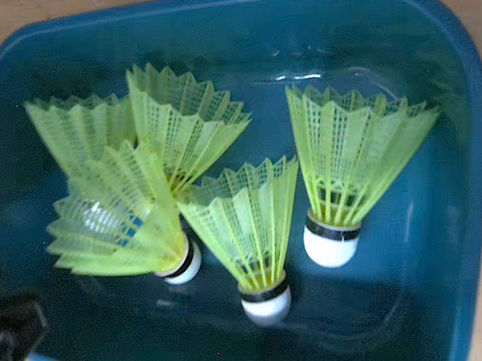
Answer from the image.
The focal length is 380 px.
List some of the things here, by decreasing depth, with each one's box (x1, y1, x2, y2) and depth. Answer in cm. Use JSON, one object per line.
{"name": "yellow shuttlecock", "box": [24, 94, 137, 175], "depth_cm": 20.4}
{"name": "yellow shuttlecock", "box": [126, 64, 249, 194], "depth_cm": 18.6}
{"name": "yellow shuttlecock", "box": [47, 142, 201, 284], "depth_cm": 18.2}
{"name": "yellow shuttlecock", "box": [179, 157, 298, 325], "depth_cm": 17.3}
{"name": "yellow shuttlecock", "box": [286, 87, 439, 267], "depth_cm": 15.3}

